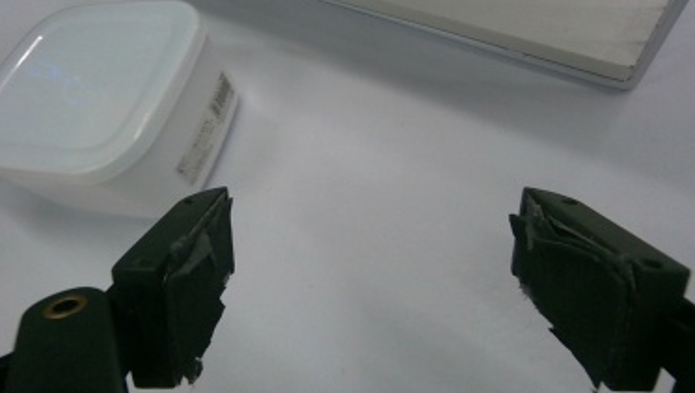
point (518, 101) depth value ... 0.21 meters.
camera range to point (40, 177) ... 0.18 meters.
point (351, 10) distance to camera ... 0.27 meters.
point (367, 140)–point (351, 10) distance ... 0.11 meters.
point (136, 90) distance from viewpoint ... 0.19 meters.
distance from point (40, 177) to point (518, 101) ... 0.24 meters.
